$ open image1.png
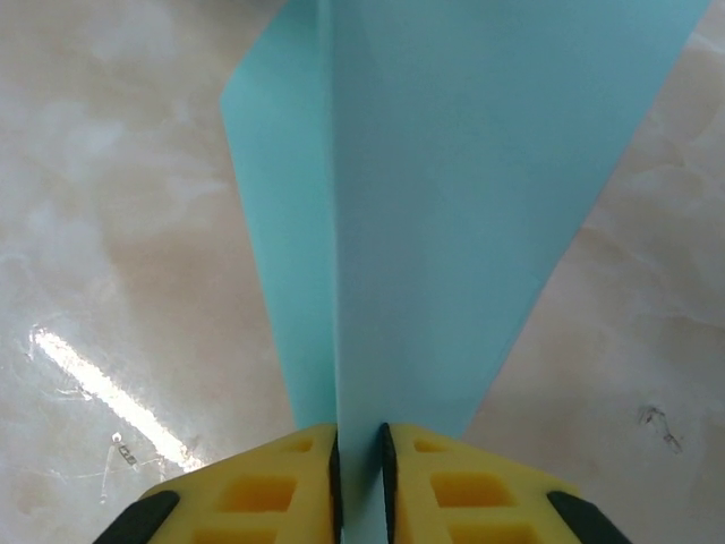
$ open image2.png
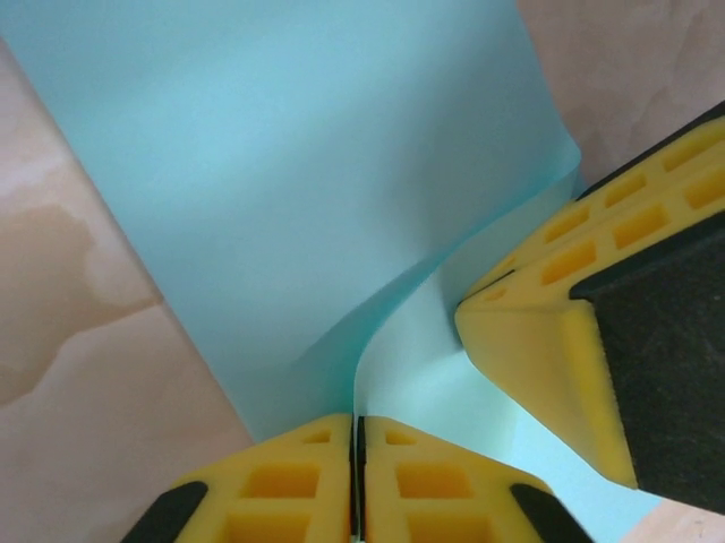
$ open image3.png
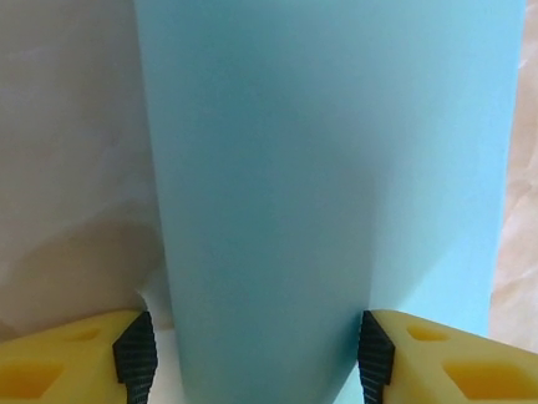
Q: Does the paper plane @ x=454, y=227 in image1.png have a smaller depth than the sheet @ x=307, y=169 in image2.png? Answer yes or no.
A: no
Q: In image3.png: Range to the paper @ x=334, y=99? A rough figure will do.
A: ~9 centimeters
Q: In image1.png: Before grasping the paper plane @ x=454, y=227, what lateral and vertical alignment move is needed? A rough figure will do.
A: right 2 centimeters; up 3 centimeters
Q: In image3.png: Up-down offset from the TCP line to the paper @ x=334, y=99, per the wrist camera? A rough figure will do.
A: up 4 centimeters
